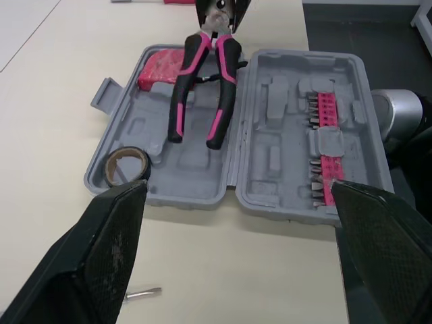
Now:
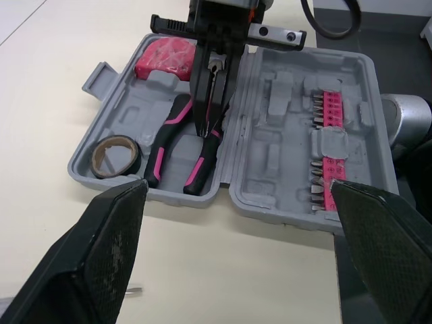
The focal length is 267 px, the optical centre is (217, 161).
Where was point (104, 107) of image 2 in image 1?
[113, 120]
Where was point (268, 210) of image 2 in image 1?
[273, 208]
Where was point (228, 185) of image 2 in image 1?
[234, 187]
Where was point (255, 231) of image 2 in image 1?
[262, 228]
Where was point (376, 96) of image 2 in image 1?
[367, 95]
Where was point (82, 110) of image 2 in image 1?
[90, 124]
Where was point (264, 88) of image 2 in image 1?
[262, 92]
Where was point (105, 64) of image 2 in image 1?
[110, 79]
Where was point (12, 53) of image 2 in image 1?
[18, 73]
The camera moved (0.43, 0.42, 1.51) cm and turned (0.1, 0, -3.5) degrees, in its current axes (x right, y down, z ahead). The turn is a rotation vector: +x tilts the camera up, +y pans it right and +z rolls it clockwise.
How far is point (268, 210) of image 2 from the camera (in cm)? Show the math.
Same point in image 1: (273, 208)
Lens distortion: small
Corrected for the turn = (273, 208) rotated by (-0.1, 0, 3.5) degrees = (270, 212)
Disparity in x = 270 - 268 = 2 px, too small to triangulate
Depth ~ 18.1 cm
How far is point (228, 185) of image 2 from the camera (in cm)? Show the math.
Same point in image 1: (234, 187)
Lens distortion: small
Corrected for the turn = (234, 187) rotated by (-0.1, 0, 3.5) degrees = (232, 188)
Disparity in x = 232 - 228 = 4 px, too small to triangulate
Depth ~ 20.0 cm
